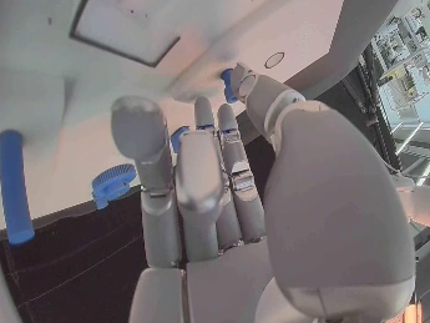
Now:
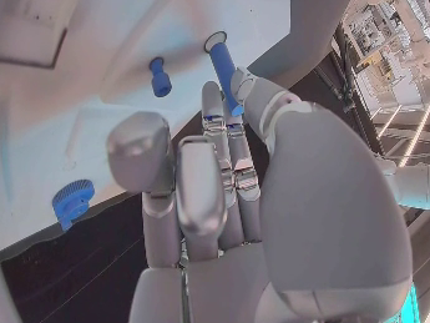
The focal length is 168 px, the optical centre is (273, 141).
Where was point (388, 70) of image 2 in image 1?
[411, 85]
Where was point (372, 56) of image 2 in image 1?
[395, 70]
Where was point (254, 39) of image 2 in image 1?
[300, 57]
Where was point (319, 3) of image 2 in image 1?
[356, 27]
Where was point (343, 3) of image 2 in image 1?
[375, 26]
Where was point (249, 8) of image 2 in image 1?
[303, 33]
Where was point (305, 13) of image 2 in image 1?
[343, 36]
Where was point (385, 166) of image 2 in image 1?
[403, 183]
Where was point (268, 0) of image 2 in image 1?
[318, 28]
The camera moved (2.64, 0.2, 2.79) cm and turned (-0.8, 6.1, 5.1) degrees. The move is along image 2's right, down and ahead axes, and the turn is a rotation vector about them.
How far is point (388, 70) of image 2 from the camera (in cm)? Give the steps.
Match in image 1: (411, 85)
Lens distortion: too large to triangulate
Depth: about 258.5 cm
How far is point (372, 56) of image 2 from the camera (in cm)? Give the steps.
Match in image 1: (395, 70)
Lens distortion: too large to triangulate
Depth: about 252.0 cm
